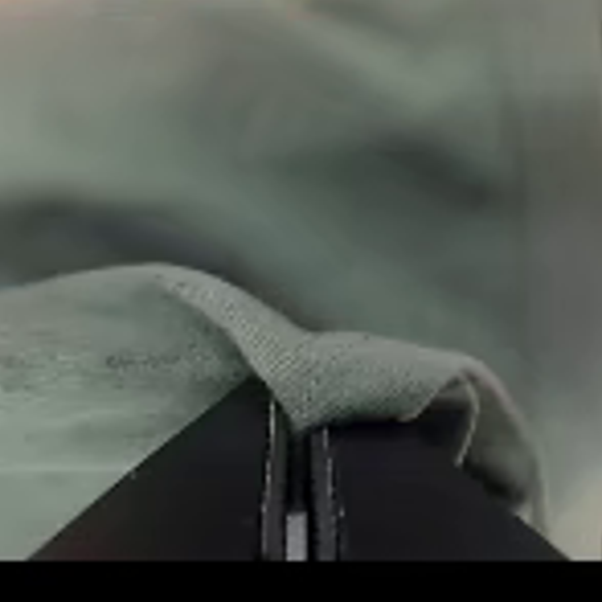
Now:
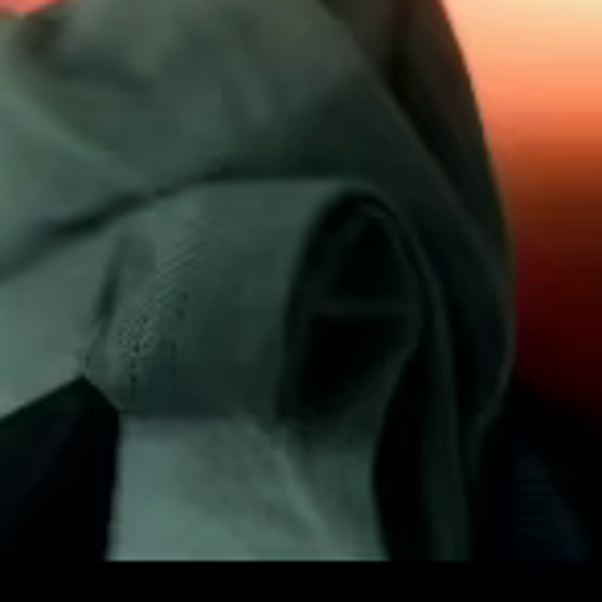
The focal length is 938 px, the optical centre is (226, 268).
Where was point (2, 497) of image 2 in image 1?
on the gripper
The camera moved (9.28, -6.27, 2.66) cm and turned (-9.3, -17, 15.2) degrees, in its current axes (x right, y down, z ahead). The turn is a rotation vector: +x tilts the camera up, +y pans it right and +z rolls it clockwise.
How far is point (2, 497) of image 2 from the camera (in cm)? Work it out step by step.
In image 1: it moves with the camera, so can't triangulate
Depth ≈ 12.5 cm
